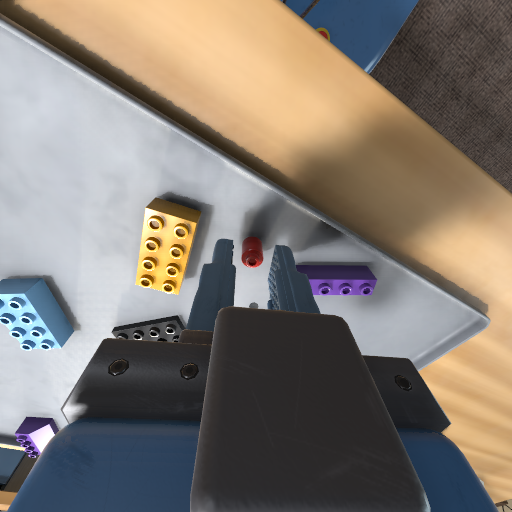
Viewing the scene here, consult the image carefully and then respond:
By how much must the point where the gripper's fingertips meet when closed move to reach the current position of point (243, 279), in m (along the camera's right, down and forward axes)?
(-0.008, 0.017, 0.044)

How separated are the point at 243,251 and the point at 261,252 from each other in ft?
0.04

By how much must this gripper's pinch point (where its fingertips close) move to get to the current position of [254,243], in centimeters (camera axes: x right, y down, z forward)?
(0.2, -1.2, 1.3)

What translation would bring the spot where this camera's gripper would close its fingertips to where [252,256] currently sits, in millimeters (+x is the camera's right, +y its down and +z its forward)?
(1, -2, 4)

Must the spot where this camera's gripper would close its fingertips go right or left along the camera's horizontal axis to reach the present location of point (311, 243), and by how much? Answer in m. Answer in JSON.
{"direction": "right", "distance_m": 0.046}

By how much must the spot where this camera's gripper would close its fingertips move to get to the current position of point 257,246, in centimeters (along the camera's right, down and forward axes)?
(0.4, -0.9, 1.1)

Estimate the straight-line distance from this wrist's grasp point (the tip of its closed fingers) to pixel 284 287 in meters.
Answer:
0.05

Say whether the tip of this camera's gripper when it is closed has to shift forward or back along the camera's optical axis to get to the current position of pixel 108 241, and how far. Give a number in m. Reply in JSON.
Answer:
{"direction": "forward", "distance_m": 0.021}

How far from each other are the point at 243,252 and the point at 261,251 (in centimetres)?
1.3

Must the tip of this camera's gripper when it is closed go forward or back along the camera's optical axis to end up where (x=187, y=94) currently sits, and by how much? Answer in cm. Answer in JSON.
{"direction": "back", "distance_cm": 2.3}

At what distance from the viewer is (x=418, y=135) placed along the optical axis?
0.15 meters

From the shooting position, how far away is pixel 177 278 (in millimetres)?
175

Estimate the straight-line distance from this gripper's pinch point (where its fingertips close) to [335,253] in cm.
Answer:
7.4

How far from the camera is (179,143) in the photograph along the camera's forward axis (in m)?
0.14

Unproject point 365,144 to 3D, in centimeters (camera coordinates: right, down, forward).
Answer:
(6.9, -7.1, 15.2)

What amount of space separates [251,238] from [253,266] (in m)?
0.02

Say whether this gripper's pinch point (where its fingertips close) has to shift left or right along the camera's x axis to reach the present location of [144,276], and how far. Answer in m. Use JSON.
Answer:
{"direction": "left", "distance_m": 0.076}

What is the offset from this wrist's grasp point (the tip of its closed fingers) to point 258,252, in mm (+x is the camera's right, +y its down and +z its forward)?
(5, -5, 7)

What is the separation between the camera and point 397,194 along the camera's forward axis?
0.559 feet

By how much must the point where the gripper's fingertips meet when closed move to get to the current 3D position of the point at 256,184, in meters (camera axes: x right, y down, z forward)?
(0.003, -0.050, 0.001)
